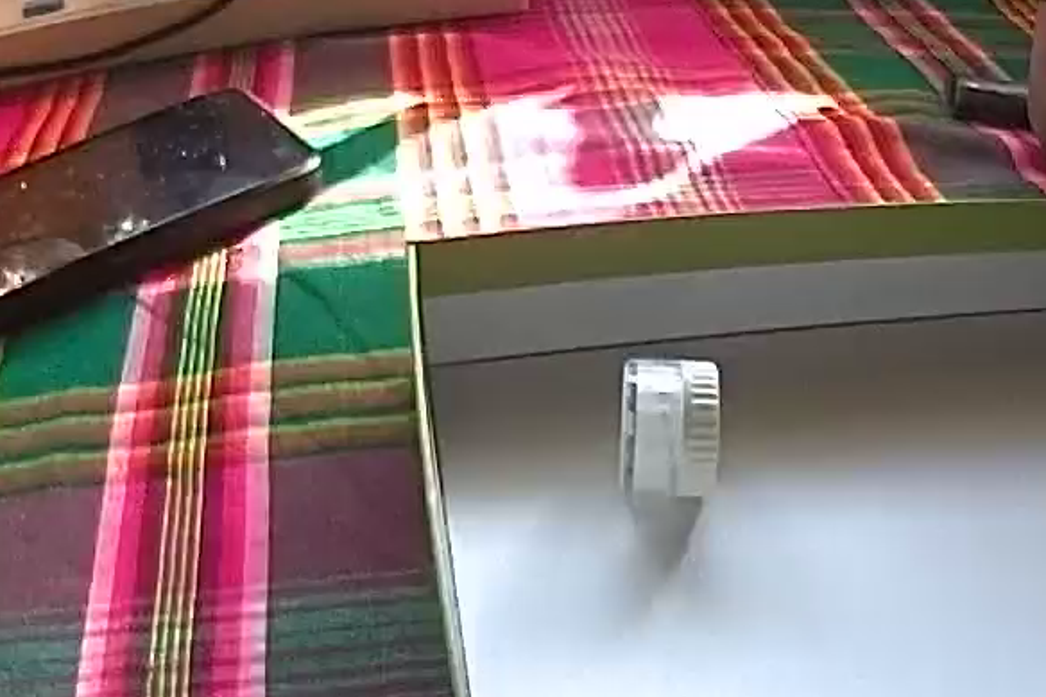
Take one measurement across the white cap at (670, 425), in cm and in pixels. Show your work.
Actual span ~ 2.6 cm
Endpoints: (670, 359), (670, 497)
Span in the image = 497 - 359 = 138 px
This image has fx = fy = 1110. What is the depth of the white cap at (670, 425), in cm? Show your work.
Distance = focal length * actual span / span in the image = 1110 * 2.6 / 138 = 20.9 cm
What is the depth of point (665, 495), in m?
0.225
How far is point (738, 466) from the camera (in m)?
0.233
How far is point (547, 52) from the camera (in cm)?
37.4
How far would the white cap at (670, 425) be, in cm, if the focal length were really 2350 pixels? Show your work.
Distance = focal length * actual span / span in the image = 2350 * 2.6 / 138 = 44.3 cm
